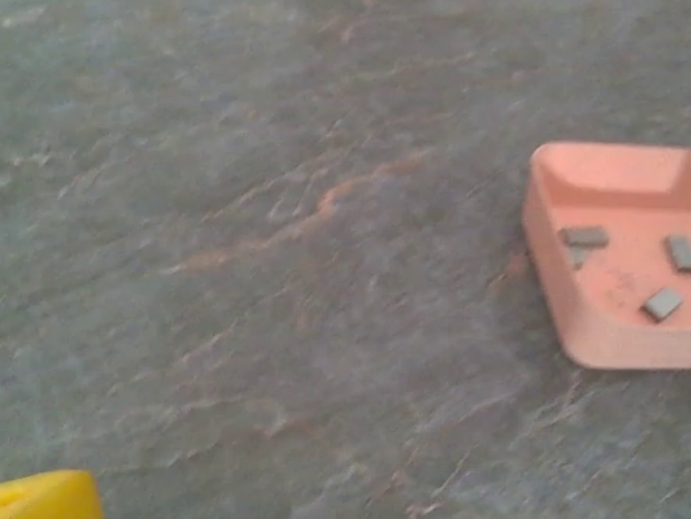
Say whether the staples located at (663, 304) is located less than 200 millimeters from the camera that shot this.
nope
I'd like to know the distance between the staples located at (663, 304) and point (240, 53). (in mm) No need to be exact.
335 millimeters
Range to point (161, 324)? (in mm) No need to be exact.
288 millimeters
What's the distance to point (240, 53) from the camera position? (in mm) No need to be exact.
458 millimeters
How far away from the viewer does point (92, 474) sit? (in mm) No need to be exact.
239 millimeters
